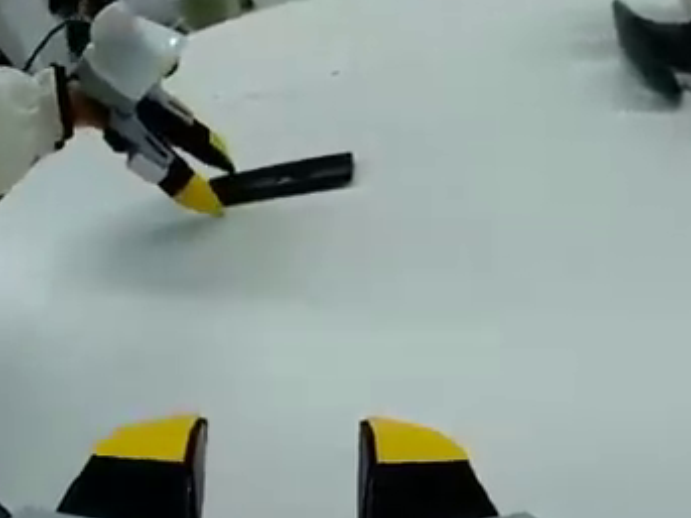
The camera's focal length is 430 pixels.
Between the spot at (57, 500) and the spot at (599, 21), the one lying at greater depth is the spot at (599, 21).
From the viewpoint of this photo, the spot at (462, 428) is eight inches away.
The z-distance from the camera to the spot at (506, 136) is fourteen inches.
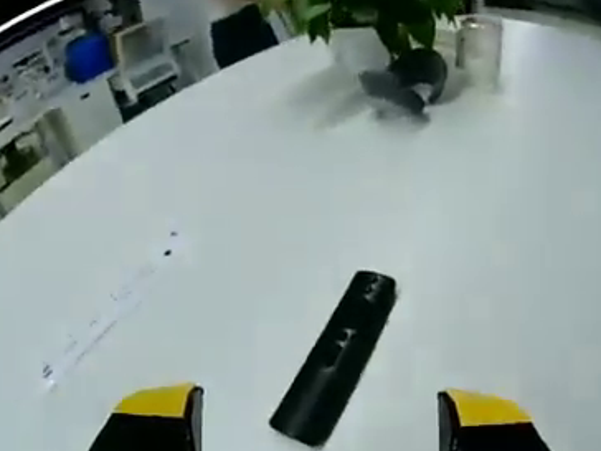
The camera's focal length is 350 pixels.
Between the spot at (403, 334) and the white table @ (522, 222), the one lying at greater depth is the white table @ (522, 222).
From the viewpoint of this photo, the spot at (40, 299) is fifteen inches away.
The z-distance from the camera to the spot at (482, 294) is ten inches.
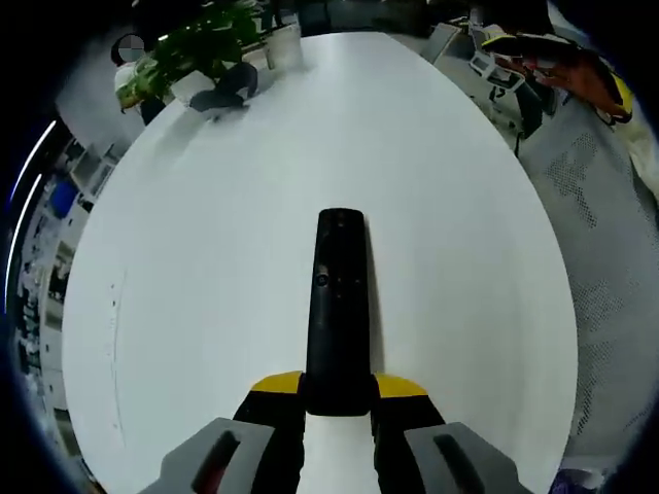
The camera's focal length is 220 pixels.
Between the white table @ (227, 226) and the long black remote control @ (337, 319), the one lying at greater depth is the white table.
From the viewpoint of this photo, the spot at (479, 221) is seven inches away.
The z-distance from the camera to the spot at (379, 152) is nine inches.
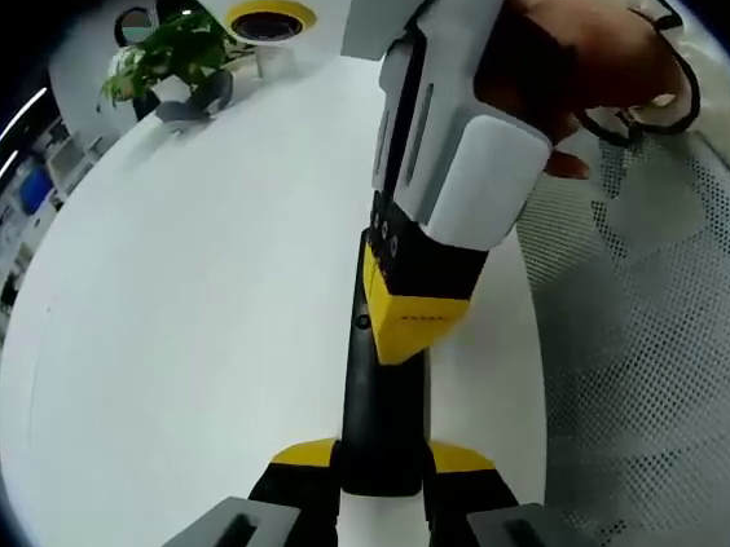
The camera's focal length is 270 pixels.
Between the remote @ (381, 400) and the white table @ (190, 361), the one lying at greater depth is the white table.
From the viewpoint of this photo, the spot at (351, 445) is four inches away.
The z-distance from the camera to the spot at (442, 436) is five inches.
